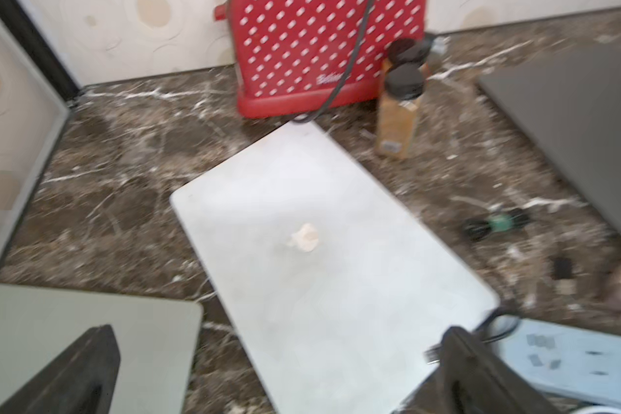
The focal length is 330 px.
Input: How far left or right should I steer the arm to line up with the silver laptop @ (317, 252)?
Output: Right: 1.8 inches
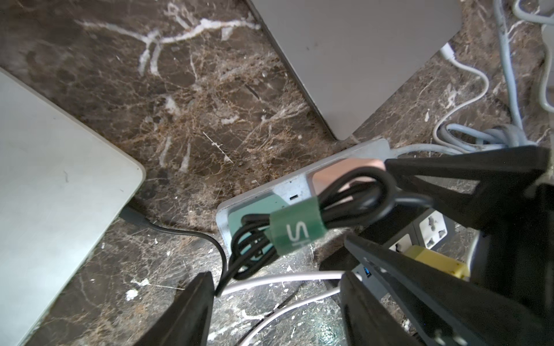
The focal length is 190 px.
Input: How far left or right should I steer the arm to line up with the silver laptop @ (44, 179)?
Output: Left: 5.9 inches
